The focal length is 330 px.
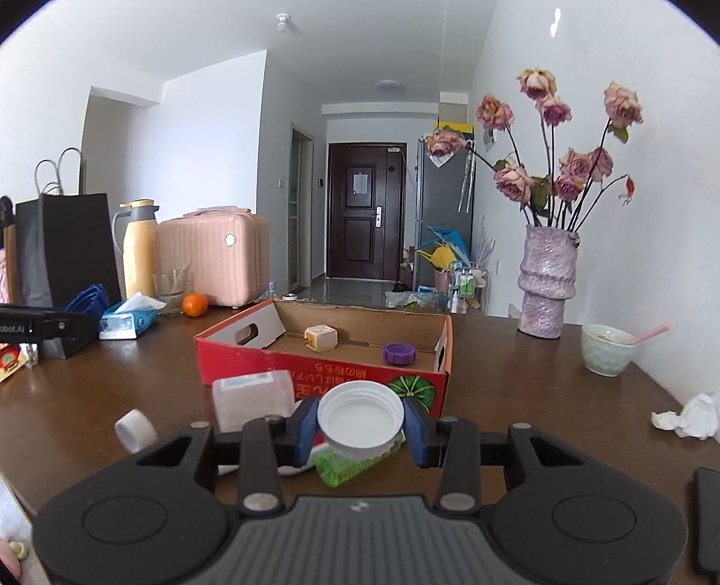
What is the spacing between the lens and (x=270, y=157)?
2906 millimetres

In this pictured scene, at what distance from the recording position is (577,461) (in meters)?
0.066

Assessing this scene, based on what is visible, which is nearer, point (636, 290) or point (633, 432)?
point (633, 432)

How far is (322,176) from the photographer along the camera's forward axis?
4524 millimetres

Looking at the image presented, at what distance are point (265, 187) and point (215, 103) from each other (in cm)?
107.0

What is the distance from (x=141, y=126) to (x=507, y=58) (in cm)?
363.6

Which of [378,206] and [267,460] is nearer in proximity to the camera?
[267,460]

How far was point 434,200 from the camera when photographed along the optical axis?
296.1 centimetres

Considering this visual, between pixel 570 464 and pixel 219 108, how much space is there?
11.578 ft

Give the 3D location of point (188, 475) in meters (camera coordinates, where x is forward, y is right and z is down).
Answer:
(0.061, -0.038, 0.033)

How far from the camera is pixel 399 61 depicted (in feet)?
8.493

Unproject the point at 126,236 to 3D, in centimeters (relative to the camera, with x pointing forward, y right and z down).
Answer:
(77.4, -68.5, -25.8)

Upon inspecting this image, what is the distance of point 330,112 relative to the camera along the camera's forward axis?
4070mm

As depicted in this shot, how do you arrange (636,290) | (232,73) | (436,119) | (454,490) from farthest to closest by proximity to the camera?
(436,119), (232,73), (636,290), (454,490)

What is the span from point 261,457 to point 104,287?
0.762 metres

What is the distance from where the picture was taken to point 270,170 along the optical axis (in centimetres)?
295.8

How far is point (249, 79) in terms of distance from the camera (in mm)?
2387

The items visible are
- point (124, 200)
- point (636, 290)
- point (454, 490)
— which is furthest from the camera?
point (124, 200)

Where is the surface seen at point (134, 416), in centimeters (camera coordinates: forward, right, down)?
(26.7, -22.4, 9.0)

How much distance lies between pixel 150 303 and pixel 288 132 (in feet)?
10.846

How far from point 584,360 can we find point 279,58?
11.801ft

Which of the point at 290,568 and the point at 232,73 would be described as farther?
the point at 232,73

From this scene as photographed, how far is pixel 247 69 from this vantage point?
2.355 m
